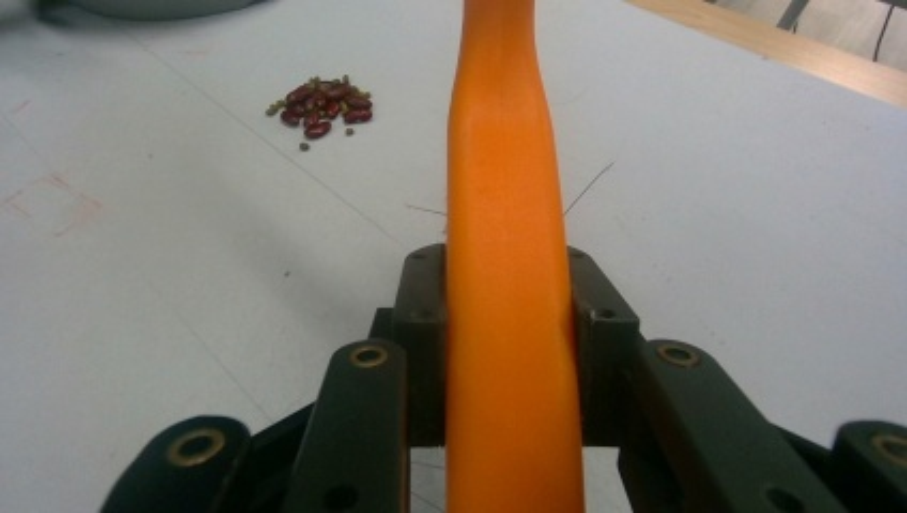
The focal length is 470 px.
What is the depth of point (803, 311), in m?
0.211
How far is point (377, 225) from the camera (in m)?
0.232
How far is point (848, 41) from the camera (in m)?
1.626
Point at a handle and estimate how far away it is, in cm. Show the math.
Location: (512, 266)
Opposite edges: (446, 256), (567, 256)
Size in pixels = 567 - 446 = 121 px
Physical size ≈ 2.3 cm
Distance from the camera = focal length × physical size / size in pixels = 470 × 2.3 / 121 = 8.9 cm
